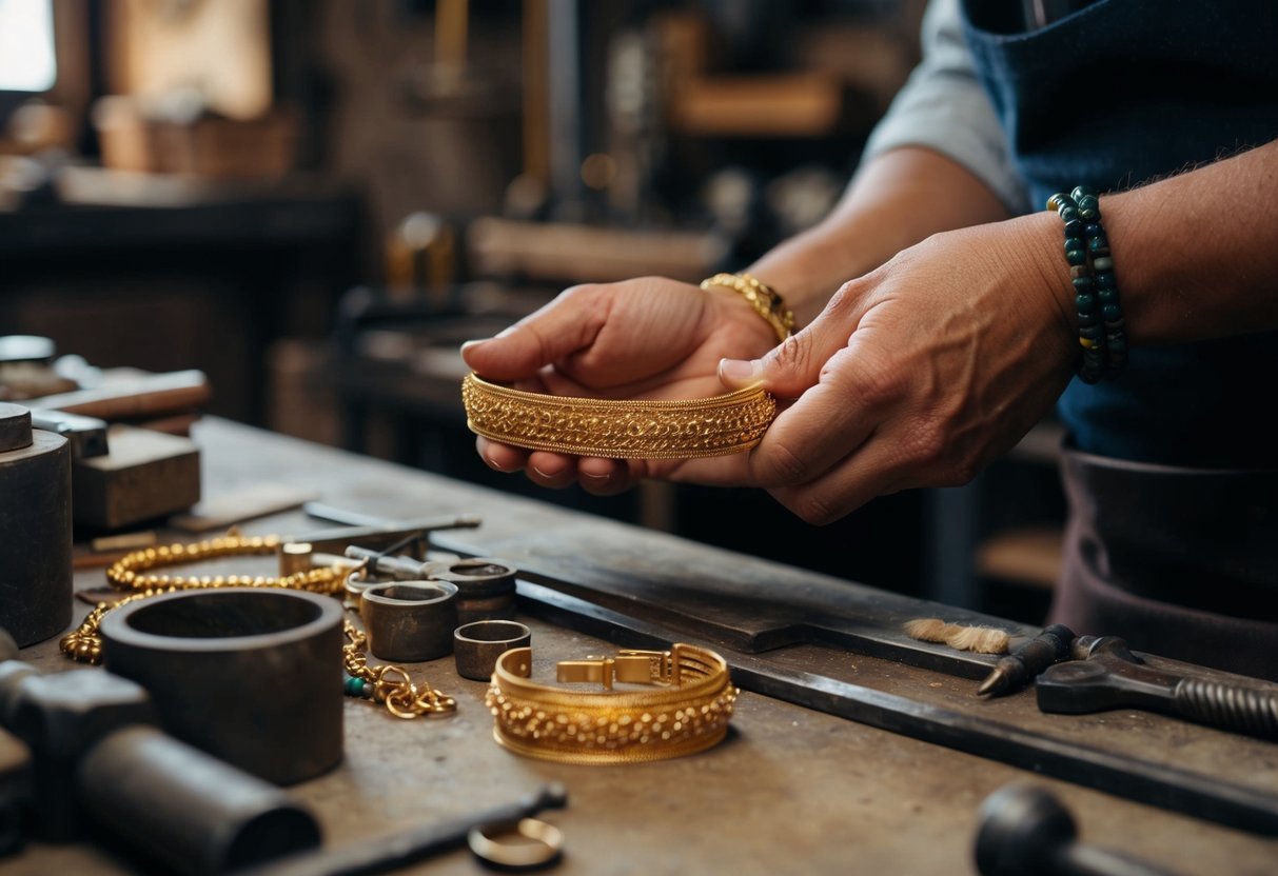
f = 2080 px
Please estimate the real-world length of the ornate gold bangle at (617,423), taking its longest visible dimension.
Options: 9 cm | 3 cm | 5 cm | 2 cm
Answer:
9 cm
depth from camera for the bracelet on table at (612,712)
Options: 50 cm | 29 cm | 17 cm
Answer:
50 cm
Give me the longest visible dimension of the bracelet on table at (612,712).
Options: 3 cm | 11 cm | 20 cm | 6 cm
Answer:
6 cm
